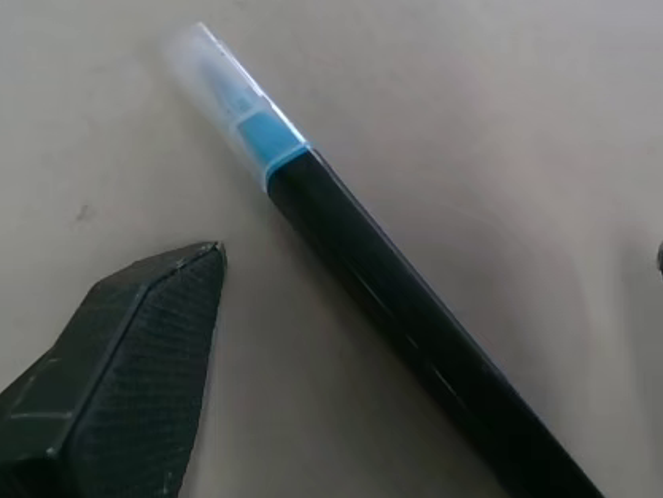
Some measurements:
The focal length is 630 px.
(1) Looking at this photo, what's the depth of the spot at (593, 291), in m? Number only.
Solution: 0.105
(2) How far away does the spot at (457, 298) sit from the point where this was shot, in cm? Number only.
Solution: 10.2
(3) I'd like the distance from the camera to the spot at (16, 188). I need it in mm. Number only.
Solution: 104
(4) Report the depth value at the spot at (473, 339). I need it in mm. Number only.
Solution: 93
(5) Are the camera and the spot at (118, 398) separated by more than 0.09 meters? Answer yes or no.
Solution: no
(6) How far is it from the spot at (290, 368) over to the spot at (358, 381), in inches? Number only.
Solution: 0.4
